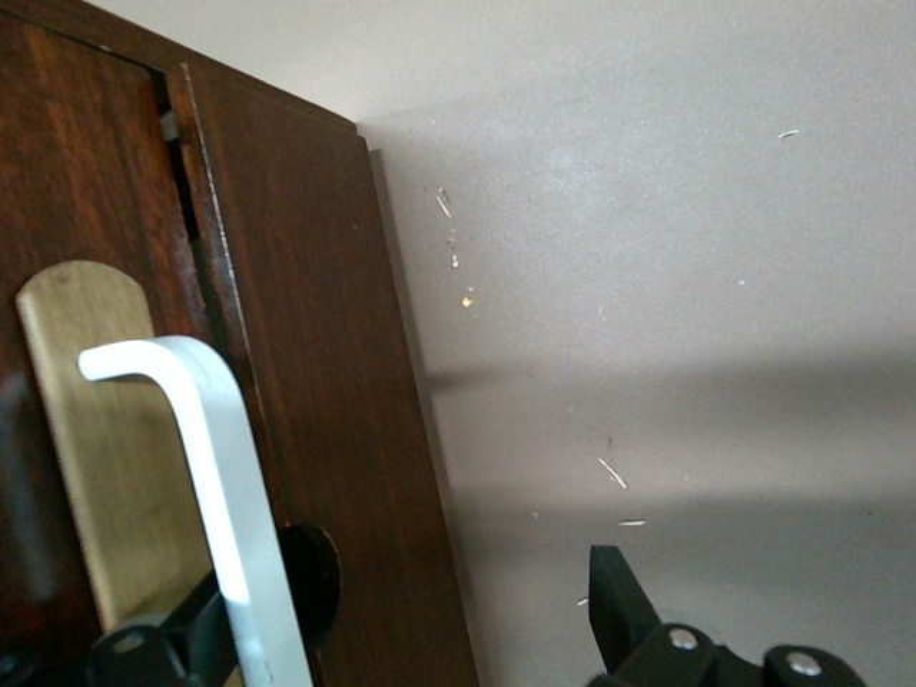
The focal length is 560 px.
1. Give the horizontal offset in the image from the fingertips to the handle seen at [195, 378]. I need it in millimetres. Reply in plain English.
The sideways correction needed to align the end effector with the handle seen at [195, 378] is 47 millimeters left.
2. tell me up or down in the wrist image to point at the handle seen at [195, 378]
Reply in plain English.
From the wrist cam's viewpoint, getting the tool on the handle seen at [195, 378] means going up.
